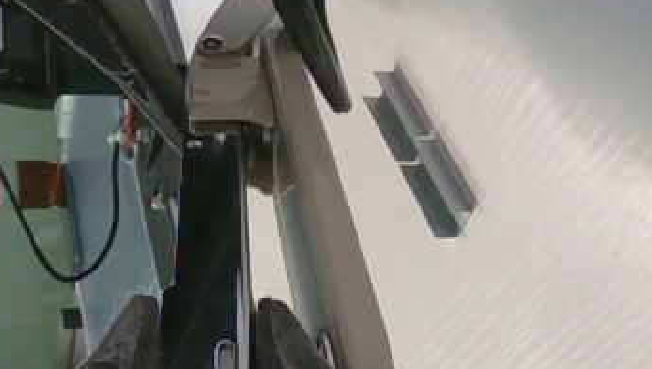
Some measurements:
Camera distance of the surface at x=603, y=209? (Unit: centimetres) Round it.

It's 22 cm away.

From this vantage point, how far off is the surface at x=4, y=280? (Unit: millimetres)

About 1766 mm.

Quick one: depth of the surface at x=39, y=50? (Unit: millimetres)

Roughly 602 mm from the viewpoint.

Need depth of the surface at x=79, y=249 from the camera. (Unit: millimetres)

The depth is 1041 mm.

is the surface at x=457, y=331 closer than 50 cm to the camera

yes

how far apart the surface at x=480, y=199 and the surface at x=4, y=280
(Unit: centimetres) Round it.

About 170 cm apart.

